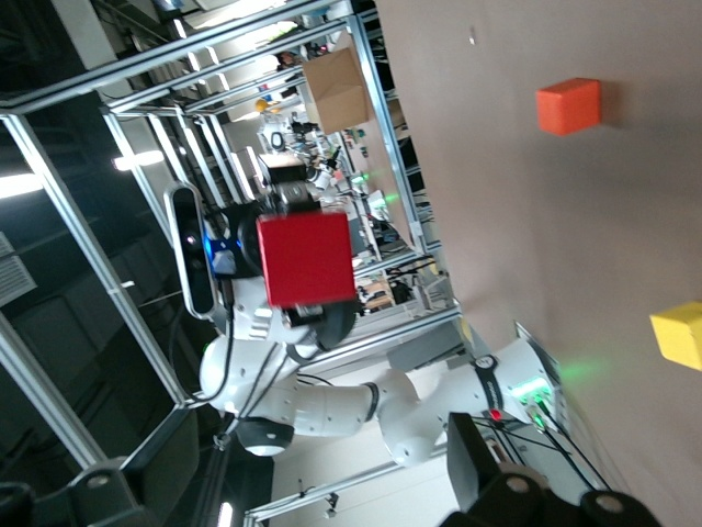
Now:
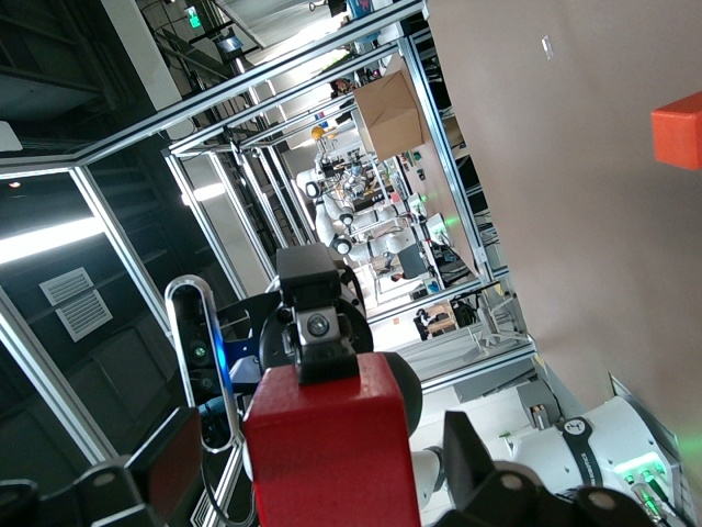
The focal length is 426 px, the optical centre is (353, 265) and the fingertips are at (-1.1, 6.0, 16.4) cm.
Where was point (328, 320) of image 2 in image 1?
[301, 188]
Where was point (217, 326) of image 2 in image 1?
[205, 223]
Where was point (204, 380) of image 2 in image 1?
[195, 262]
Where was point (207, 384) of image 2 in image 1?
[198, 266]
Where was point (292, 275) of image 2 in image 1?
[274, 165]
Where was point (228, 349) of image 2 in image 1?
[211, 244]
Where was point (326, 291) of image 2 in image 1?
[298, 175]
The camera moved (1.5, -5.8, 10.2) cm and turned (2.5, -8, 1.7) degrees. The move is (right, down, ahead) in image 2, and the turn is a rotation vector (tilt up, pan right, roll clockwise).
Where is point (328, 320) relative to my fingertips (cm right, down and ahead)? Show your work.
Same point in image 1: (301, 188)
Lens distortion: small
With the camera's turn undone = (301, 188) rotated by (-2.5, 8, -1.7) degrees = (359, 208)
Parallax in y = 208 - 320 = -112 px
Pixels from centre = 208 - 265 = -57 px
Depth = (focal length * move down - pixels from centre * move ahead) / parallax = (426 * (-5.8) - (-57) * 10.2) / (-112) = (-2470.8 - (-581.4)) / (-112) = -1889.4 / (-112) = 16.9 cm
Right of the camera = (x - centre x) * depth / focal length = (328 - 353) * 16.9 / 426 = -1.0 cm
Down from the camera = (y - centre y) * depth / focal length = (320 - 265) * 16.9 / 426 = 2.2 cm
Offset = (right, down, depth) - fingertips = (-1.0, 2.2, 16.9) - (-1.1, 6.0, 16.4) = (0.1, -3.8, 0.5) cm
Between the fingers? no
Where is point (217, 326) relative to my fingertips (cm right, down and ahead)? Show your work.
Same point in image 1: (205, 223)
Lens distortion: small
With the camera's turn undone = (205, 223) rotated by (-2.5, 8, -1.7) degrees = (268, 246)
Parallax in y = 246 - 326 = -80 px
Pixels from centre = 246 - 265 = -19 px
Depth = (focal length * move down - pixels from centre * move ahead) / parallax = (426 * (-5.8) - (-19) * 10.2) / (-80) = (-2470.8 - (-193.8)) / (-80) = -2277 / (-80) = 28.5 cm
Right of the camera = (x - centre x) * depth / focal length = (217 - 353) * 28.5 / 426 = -9.1 cm
Down from the camera = (y - centre y) * depth / focal length = (326 - 265) * 28.5 / 426 = 4.1 cm
Offset = (right, down, depth) - fingertips = (-9.1, 4.1, 28.5) - (-1.1, 6.0, 16.4) = (-8.0, -1.9, 12.1) cm
Between the fingers? no
